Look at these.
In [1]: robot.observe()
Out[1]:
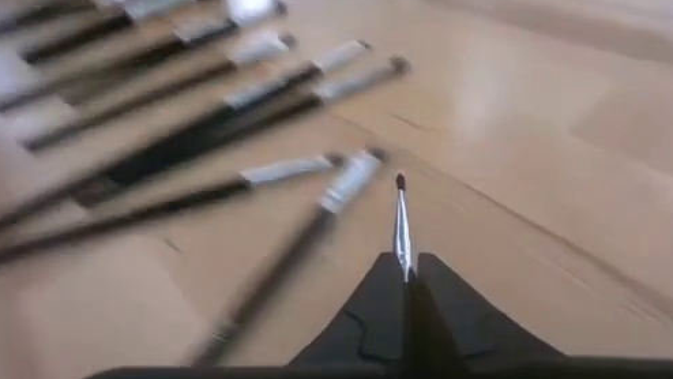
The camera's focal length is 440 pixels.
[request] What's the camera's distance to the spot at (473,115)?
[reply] 18.4 cm
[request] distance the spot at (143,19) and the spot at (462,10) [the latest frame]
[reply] 21.8 cm
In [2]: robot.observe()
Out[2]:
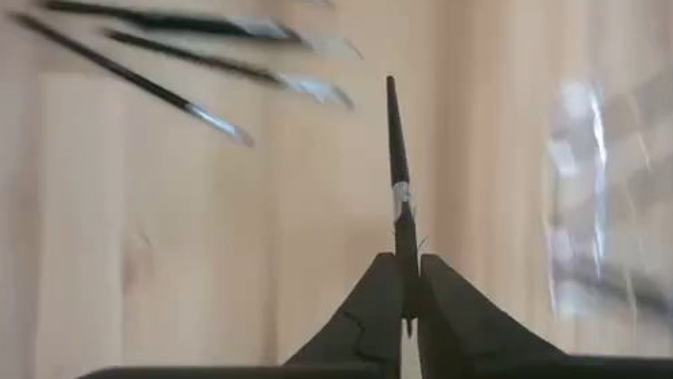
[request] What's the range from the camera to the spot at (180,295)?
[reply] 28.2 cm
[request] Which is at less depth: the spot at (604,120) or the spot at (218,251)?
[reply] the spot at (218,251)
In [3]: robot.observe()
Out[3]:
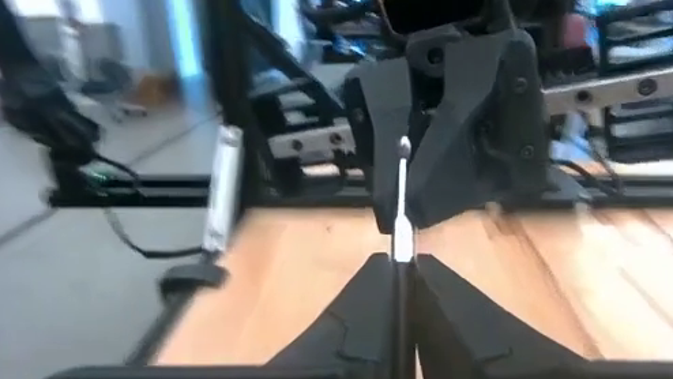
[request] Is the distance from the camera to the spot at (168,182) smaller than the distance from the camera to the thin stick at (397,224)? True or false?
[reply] false
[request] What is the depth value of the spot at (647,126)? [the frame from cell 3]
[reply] 15.9 cm
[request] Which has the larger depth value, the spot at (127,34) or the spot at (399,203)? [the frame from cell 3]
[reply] the spot at (127,34)
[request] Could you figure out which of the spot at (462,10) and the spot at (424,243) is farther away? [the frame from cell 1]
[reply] the spot at (462,10)
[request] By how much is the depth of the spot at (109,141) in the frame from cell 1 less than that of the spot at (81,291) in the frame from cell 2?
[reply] 5.7 cm
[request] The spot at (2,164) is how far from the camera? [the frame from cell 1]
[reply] 21.0 cm
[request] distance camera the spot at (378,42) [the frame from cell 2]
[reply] 31.2 cm
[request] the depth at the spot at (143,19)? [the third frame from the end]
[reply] 31.8 cm
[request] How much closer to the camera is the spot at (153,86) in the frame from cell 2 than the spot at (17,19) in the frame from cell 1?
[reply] 8.4 cm
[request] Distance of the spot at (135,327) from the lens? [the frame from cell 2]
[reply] 27.5 cm
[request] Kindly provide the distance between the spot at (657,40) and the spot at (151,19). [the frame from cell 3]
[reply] 511.4 cm
